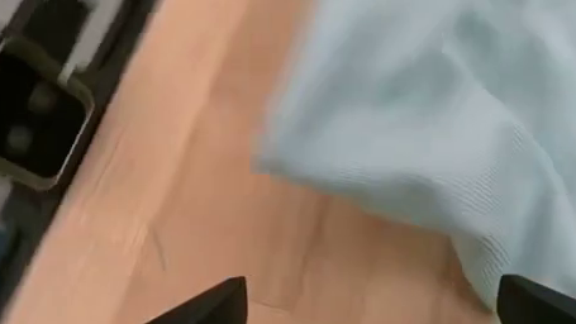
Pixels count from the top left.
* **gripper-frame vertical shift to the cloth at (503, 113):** 1.6 inches up
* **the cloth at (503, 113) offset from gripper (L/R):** 2.1 inches to the right
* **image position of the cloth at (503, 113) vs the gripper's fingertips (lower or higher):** higher
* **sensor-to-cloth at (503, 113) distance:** 6.0 inches
